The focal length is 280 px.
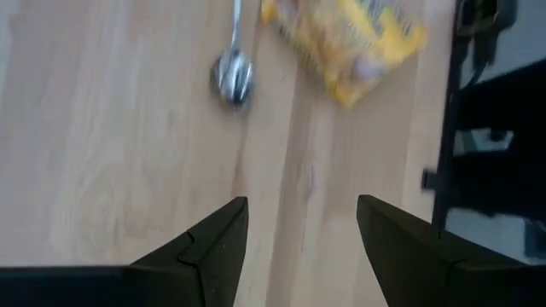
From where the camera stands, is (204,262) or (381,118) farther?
(381,118)

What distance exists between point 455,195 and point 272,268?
0.227 m

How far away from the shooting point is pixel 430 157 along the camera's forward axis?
312mm

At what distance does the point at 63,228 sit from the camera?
21.8 cm

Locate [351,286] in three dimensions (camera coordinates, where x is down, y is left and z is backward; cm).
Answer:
(13.4, -7.9, -28.3)

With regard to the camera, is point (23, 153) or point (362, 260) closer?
point (23, 153)

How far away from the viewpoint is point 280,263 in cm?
26.4

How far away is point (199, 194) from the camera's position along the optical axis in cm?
24.6

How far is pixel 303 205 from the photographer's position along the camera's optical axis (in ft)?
0.891

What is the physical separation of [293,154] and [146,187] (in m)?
0.135

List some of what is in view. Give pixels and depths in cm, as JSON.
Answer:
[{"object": "yellow packet", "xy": [345, 38], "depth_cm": 24.1}, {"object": "spoon", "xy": [232, 75], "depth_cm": 23.9}]

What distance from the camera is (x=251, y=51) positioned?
26.1 cm

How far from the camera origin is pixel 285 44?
27.1 cm

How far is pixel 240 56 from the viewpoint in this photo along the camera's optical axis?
250mm

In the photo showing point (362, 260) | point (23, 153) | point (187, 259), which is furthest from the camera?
point (362, 260)

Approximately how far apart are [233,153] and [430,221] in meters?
0.234

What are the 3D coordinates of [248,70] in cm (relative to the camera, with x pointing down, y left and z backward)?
(-7.5, 2.3, -24.1)

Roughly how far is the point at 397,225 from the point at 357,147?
0.220m
